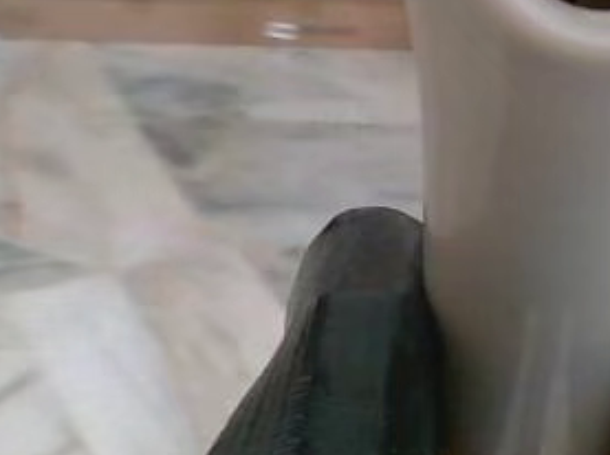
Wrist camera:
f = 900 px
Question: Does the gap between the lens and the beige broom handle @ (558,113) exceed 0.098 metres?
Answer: No

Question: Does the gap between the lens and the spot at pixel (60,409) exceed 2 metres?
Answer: No

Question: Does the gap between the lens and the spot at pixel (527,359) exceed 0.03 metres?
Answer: Yes

